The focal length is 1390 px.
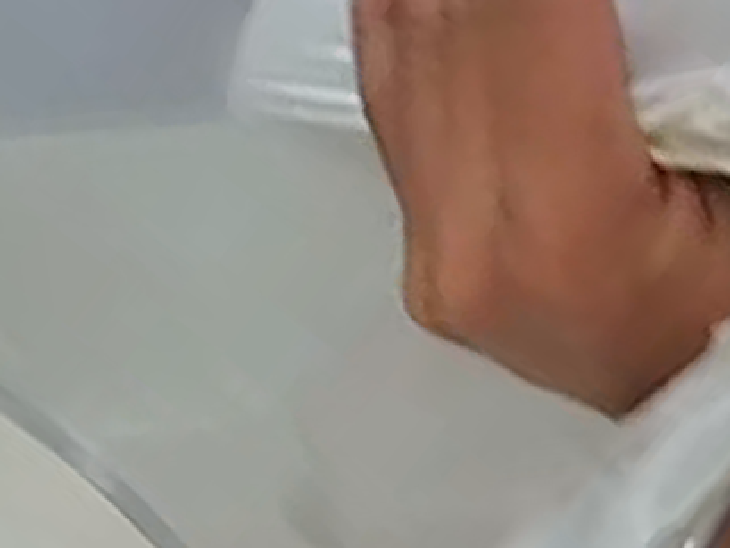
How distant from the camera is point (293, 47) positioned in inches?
12.74

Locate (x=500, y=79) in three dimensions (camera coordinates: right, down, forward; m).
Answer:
(0.023, -0.034, 0.247)

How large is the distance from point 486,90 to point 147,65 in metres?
0.122

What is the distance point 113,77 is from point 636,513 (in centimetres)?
17.3

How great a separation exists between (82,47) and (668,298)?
16.9 centimetres

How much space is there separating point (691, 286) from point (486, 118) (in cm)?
4.5

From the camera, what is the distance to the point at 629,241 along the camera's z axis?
0.240m

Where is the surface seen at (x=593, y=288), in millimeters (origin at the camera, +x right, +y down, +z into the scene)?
(38, 3, 240)

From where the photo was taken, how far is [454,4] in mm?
264

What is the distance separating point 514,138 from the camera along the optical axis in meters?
0.243

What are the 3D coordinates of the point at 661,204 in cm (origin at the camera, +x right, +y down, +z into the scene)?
(5.0, -1.2, 24.6)

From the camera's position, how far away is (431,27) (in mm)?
270

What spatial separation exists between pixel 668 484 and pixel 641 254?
0.041 m

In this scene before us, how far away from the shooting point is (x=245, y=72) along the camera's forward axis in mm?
338

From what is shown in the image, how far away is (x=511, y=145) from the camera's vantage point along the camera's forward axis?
0.244 m

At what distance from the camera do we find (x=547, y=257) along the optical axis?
239 mm

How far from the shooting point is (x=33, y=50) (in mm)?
343
